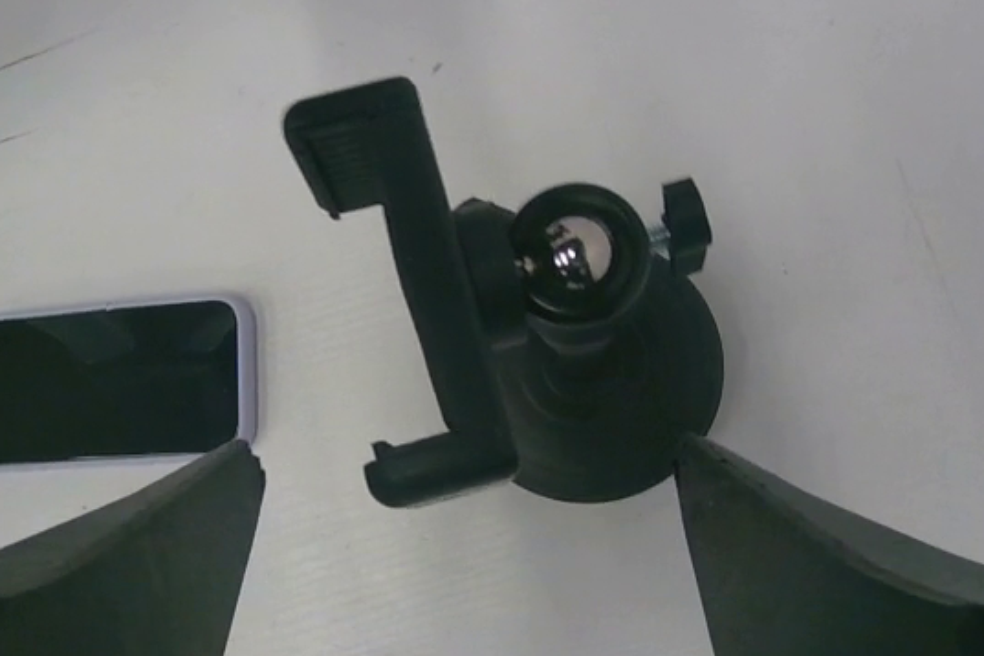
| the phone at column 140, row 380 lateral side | left |
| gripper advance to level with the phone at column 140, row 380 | 0.124 m |
